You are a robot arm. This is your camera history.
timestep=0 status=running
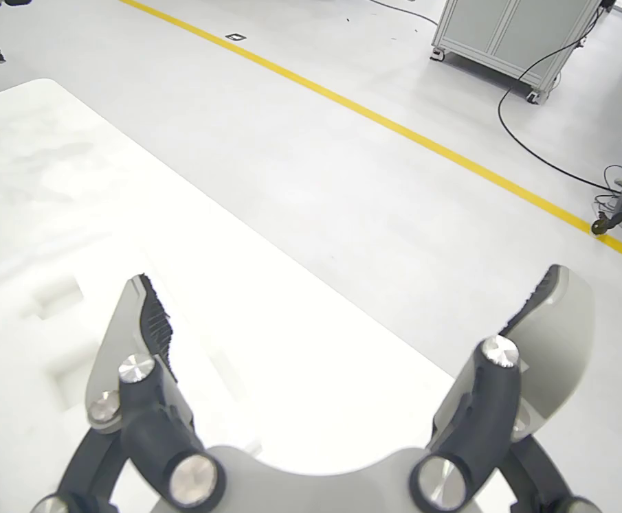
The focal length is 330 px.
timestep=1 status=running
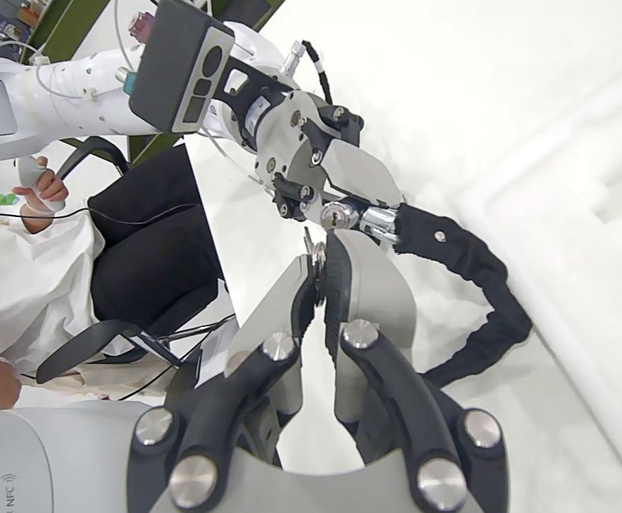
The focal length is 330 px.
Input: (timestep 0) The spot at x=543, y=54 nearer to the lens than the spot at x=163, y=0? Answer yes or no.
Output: Yes
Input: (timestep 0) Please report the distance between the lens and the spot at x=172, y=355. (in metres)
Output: 0.32 metres
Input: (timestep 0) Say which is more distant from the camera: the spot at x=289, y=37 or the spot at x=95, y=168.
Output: The spot at x=289, y=37
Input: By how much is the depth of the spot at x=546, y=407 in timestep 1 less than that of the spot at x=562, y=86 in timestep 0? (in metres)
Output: 2.43 metres
